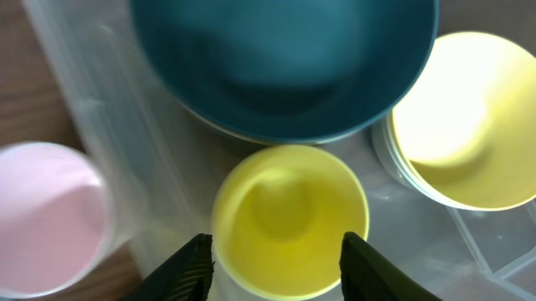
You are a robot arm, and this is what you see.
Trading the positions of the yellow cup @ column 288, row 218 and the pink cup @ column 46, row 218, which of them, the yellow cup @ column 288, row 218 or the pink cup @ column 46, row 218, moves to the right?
The pink cup

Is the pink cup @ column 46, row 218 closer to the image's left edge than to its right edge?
Yes

